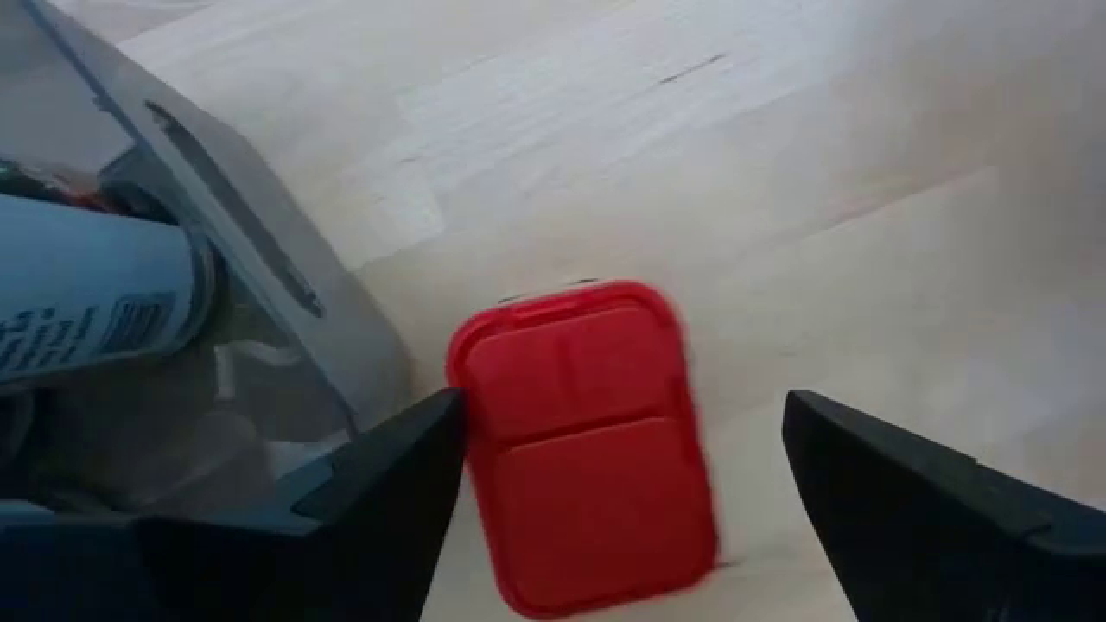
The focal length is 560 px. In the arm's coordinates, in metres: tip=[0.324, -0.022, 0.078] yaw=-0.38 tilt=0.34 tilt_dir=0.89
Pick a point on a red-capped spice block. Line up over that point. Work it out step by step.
Red-capped spice block: pixel (565, 365)
Spot straight below the gripper: (609, 414)
Offset right in the picture ≈ -0.008 m
Offset up in the picture ≈ 0.010 m
Picture right, in the arm's axes = (cos(yaw), sin(yaw)) = (cos(-0.38), sin(-0.38)) = (0.929, -0.371)
Picture up, in the arm's axes = (-sin(yaw), cos(yaw)) = (0.371, 0.929)
Move = offset right × picture right + offset up × picture up = -0.008 × (0.929, -0.371) + 0.010 × (0.371, 0.929) = (-0.004, 0.012) m
Target = tip + move = (0.324, -0.022) + (-0.004, 0.012) = (0.320, -0.010) m
Length of the move = √((-0.004)² + 0.012²) = 0.013 m
Lined up to begin with (within 0.02 m)? 0.013 < 0.02, so yes
